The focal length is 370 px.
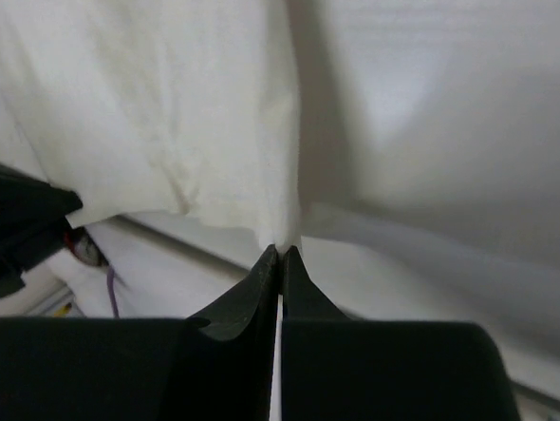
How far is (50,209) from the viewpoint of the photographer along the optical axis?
29.2 centimetres

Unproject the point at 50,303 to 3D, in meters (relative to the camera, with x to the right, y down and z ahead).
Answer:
(-0.424, 0.172, 0.707)

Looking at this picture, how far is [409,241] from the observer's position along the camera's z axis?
146 mm

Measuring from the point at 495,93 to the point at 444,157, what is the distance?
0.03 meters

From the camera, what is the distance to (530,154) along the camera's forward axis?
9.9 cm

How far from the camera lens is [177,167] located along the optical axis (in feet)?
0.71

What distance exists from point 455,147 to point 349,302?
0.11 m

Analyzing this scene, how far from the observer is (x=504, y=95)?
0.10 m

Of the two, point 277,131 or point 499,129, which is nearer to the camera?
point 499,129

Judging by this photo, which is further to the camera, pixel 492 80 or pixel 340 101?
pixel 340 101

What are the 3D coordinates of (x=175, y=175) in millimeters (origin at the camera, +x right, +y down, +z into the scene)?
(-62, -21, 222)

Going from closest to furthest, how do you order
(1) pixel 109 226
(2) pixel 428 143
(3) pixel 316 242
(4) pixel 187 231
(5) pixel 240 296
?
(5) pixel 240 296 < (2) pixel 428 143 < (3) pixel 316 242 < (4) pixel 187 231 < (1) pixel 109 226

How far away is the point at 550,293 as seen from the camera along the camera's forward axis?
0.12m

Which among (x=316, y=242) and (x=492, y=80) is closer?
(x=492, y=80)

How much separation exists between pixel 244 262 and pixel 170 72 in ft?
0.41

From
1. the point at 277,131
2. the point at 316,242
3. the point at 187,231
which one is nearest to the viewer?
the point at 277,131

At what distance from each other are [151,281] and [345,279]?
0.26m

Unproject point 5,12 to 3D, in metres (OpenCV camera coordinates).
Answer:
(-0.179, -0.129, 0.247)

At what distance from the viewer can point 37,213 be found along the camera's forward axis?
0.29 metres

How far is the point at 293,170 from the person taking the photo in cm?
15.4

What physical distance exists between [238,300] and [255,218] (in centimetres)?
10.9

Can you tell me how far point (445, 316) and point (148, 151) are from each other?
0.18 meters

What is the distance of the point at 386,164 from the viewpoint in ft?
0.43
